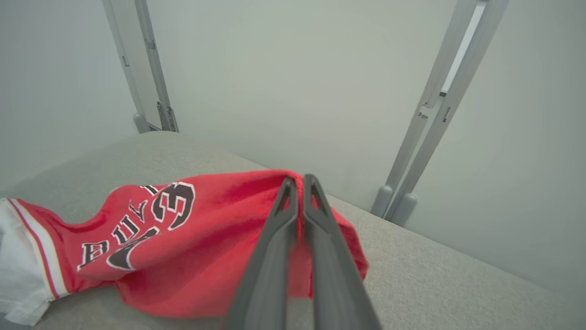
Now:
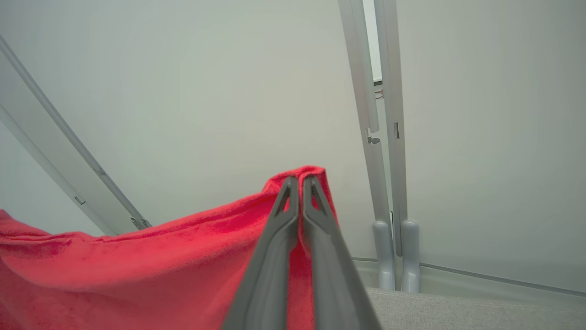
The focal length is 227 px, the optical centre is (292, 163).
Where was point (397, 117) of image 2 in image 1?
[453, 103]
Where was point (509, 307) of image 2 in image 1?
[482, 256]
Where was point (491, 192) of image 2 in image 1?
[489, 195]
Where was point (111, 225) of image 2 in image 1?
[142, 99]
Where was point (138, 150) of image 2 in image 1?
[201, 39]
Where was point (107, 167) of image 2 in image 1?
[157, 44]
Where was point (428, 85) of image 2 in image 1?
[493, 87]
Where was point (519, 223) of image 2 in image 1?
[495, 230]
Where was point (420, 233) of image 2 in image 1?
[415, 207]
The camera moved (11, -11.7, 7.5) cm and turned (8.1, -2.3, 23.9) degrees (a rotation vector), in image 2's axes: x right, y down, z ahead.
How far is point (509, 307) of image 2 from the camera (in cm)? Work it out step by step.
Same point in image 1: (482, 256)
Lens distortion: too large to triangulate
Estimated depth ≈ 25.9 cm
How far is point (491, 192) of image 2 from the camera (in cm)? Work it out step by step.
Same point in image 1: (489, 195)
Lens distortion: too large to triangulate
Estimated depth ≈ 46.1 cm
